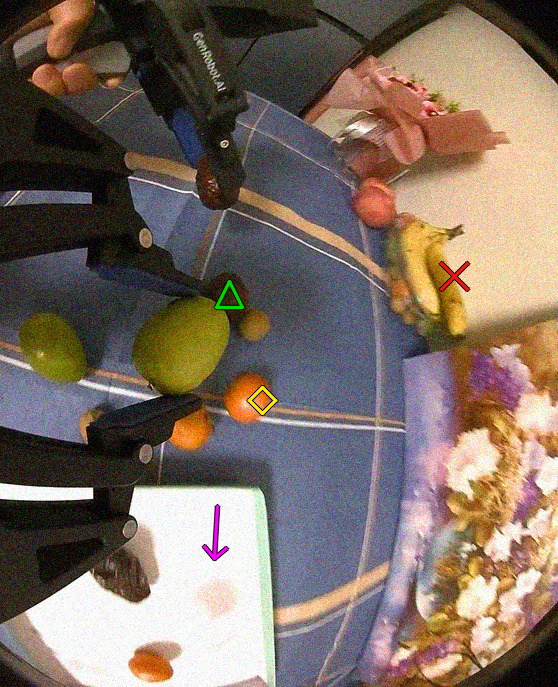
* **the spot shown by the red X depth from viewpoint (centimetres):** 35.9
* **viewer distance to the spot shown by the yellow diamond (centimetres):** 17.8
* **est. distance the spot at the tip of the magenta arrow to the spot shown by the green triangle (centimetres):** 20.7
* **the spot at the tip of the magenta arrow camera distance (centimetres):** 14.8
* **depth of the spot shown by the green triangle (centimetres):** 19.6
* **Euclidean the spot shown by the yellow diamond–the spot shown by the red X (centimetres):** 40.9
